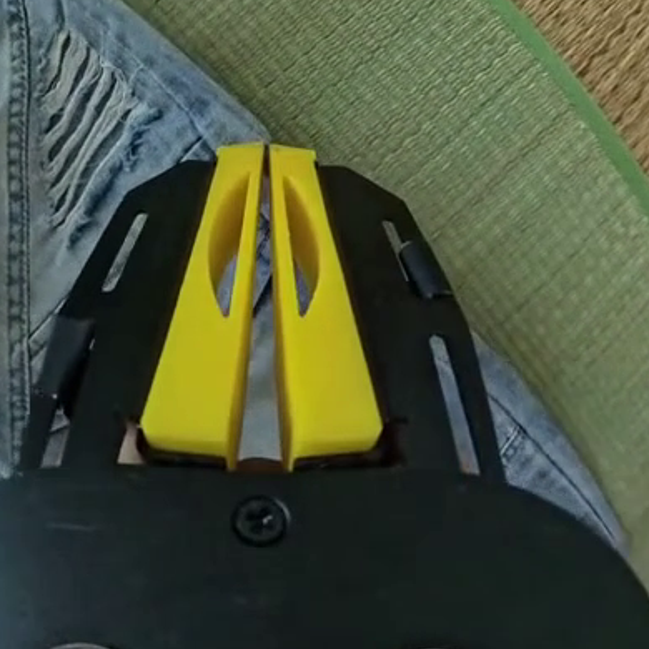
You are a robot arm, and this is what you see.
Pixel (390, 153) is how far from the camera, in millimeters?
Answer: 285 millimeters.
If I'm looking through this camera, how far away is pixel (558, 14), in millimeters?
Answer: 265 millimeters.
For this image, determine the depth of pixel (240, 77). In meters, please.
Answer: 0.263 meters.
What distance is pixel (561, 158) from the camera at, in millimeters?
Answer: 295 millimeters.
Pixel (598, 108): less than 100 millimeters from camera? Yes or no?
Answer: No.
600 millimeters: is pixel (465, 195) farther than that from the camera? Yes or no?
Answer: No.
